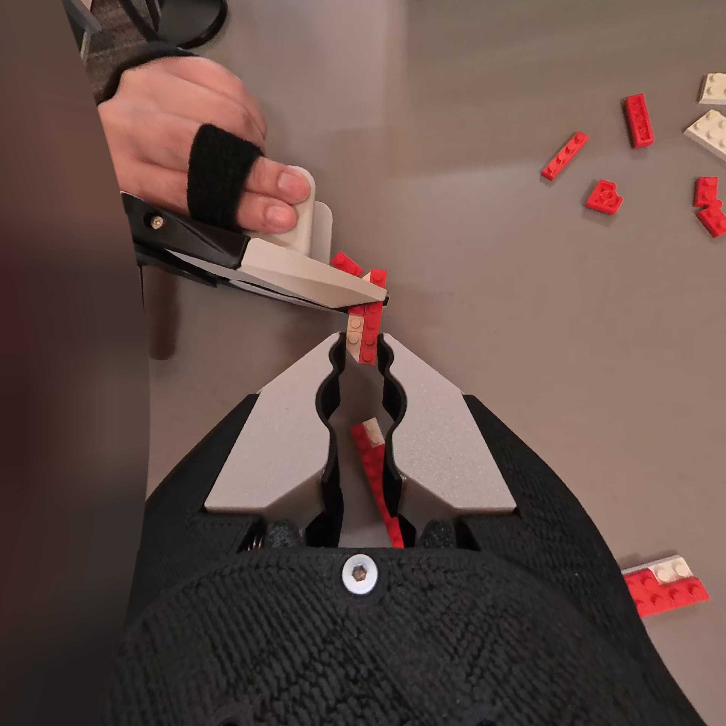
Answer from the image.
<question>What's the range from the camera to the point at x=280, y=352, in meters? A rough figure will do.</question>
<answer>0.21 m</answer>
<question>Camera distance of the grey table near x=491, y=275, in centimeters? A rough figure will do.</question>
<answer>19 cm</answer>
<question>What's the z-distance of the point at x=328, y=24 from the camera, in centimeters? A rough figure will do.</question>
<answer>24 cm</answer>
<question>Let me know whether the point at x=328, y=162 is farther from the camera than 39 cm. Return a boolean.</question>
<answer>false</answer>
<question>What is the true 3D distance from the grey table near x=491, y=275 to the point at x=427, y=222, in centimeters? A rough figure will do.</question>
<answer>5 cm</answer>
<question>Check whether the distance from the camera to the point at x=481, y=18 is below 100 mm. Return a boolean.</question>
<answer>false</answer>
